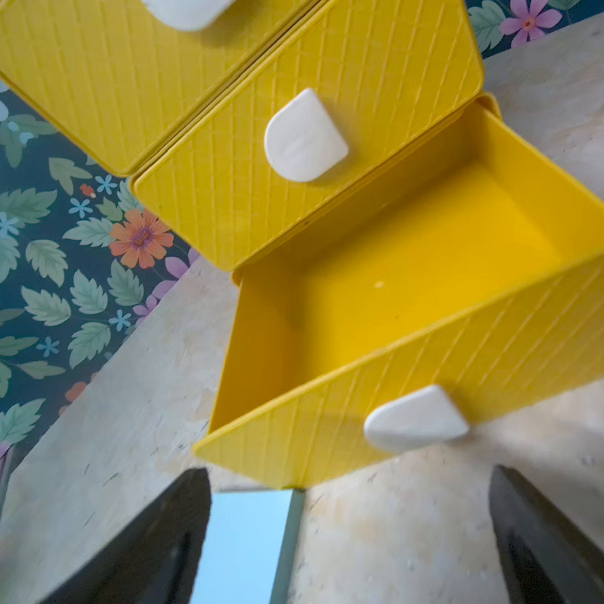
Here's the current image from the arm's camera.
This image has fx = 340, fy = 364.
1. How far must the fingertips go to be at the bottom drawer at [480, 233]? Answer in a sentence.
The straight-line distance between the gripper tips and the bottom drawer at [480, 233] is 17.3 cm.
2. Should the TCP slide left or right to align with the light blue sticky note at [255, 521]? Answer in a sentence.
To bring the tool in line with the light blue sticky note at [255, 521], nudge it left.
3. Tell me whether the light blue sticky note at [255, 521] is above or below the gripper axis in the wrist view, and how far. Answer in a sentence.
To line the gripper up with the light blue sticky note at [255, 521] in its own frame, it must move 9.0 cm down.
4. Is the gripper going to be short of the light blue sticky note at [255, 521] even after moving 10 cm in the direction it points? Return a boolean.
False
